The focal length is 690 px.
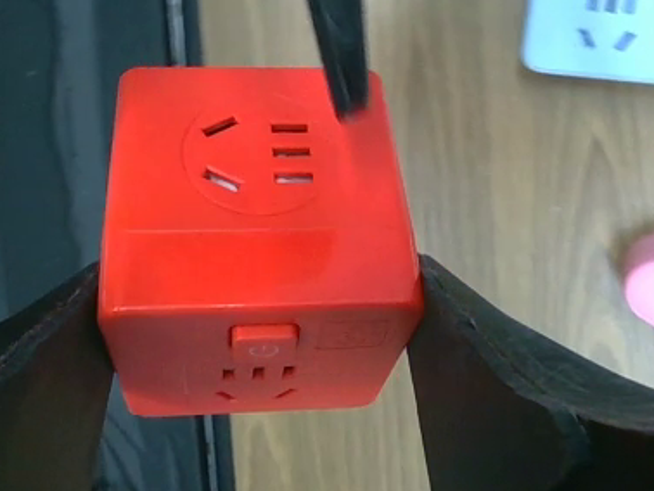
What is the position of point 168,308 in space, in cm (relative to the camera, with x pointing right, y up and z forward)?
(-2.7, -1.1, 11.7)

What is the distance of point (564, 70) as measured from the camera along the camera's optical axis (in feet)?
0.875

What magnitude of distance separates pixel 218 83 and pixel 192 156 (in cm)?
2.1

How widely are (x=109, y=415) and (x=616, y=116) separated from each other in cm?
31.3

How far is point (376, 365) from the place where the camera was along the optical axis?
0.471 feet

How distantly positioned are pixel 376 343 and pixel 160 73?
0.237 feet

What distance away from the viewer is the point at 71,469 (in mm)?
113

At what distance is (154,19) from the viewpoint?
34.4 centimetres

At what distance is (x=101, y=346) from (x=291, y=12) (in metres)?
0.235

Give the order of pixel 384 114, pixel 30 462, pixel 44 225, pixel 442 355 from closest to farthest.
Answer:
pixel 30 462 → pixel 442 355 → pixel 384 114 → pixel 44 225

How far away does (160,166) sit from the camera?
0.428 ft

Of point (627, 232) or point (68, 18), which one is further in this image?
point (68, 18)

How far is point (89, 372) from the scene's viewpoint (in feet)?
0.399

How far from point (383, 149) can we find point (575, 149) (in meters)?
0.184

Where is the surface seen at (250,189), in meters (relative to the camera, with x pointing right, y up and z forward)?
(-0.015, 0.011, 0.131)

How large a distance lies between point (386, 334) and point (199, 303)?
0.121 ft

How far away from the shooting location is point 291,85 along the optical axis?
0.147 meters

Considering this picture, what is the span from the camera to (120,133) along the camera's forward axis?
0.134 metres

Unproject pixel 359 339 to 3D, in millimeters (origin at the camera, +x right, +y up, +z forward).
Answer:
(6, -18, 134)

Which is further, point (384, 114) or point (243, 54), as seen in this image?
point (243, 54)

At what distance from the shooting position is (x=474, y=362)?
0.097 m

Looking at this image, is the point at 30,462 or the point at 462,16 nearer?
the point at 30,462

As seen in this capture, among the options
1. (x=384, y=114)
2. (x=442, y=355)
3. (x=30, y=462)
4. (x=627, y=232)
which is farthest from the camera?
(x=627, y=232)
